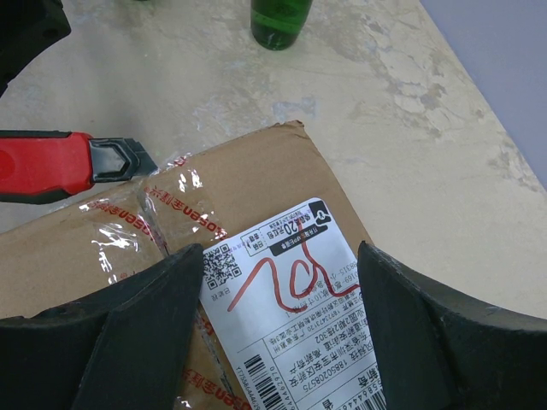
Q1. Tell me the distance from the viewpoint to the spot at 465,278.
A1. 38.1 centimetres

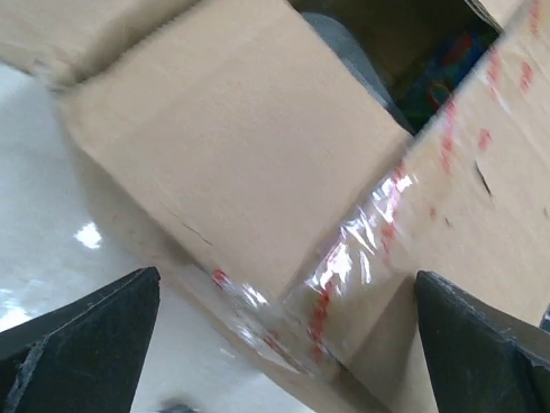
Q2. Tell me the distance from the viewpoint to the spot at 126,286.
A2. 12.6 centimetres

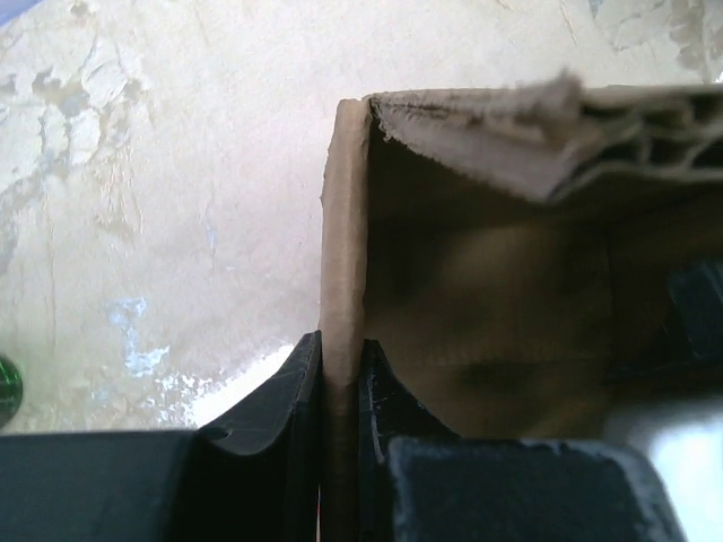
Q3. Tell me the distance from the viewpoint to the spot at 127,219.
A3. 31.9 centimetres

